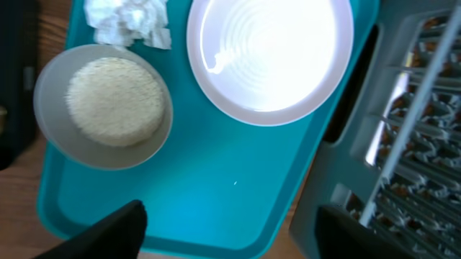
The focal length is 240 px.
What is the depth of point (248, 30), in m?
0.259
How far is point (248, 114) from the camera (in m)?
0.281
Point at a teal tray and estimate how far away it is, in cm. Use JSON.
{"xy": [217, 194], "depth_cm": 31.6}
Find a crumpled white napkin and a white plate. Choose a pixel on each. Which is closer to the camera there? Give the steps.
Crumpled white napkin: pixel (130, 22), depth ≈ 20.7 cm
White plate: pixel (270, 53), depth ≈ 27.0 cm
Compare the depths: 20.7 < 27.0
Answer: crumpled white napkin
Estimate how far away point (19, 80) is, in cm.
23.3
